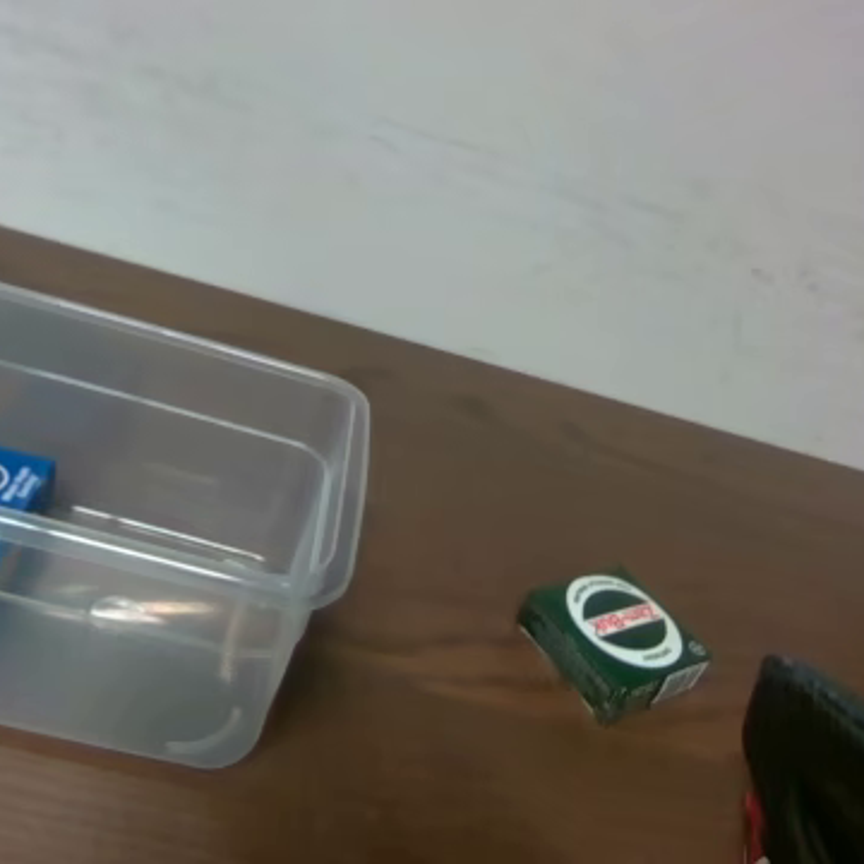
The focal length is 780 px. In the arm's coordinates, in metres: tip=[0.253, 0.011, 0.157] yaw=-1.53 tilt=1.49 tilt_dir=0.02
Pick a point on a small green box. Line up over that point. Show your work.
Small green box: at (625, 656)
Where the gripper would land: below the picture
Error right in the picture ≈ 0.151 m
Error up in the picture ≈ 0.182 m
Picture right, in the arm's axes = (cos(yaw), sin(yaw)) = (cos(-1.53), sin(-1.53)) = (0.041, -0.999)
Picture up, in the arm's axes = (-sin(yaw), cos(yaw)) = (0.999, 0.041)
Move = error right · picture right + error up · picture up = 0.151 · (0.041, -0.999) + 0.182 · (0.999, 0.041) = (0.188, -0.143) m
Goal = tip + move = (0.253, 0.011) + (0.188, -0.143) = (0.441, -0.132) m
Length of the move = √(0.188² + (-0.143)²) = 0.236 m
Lined up before moving (within 0.02 m)? 0.236 ≥ 0.02, so no
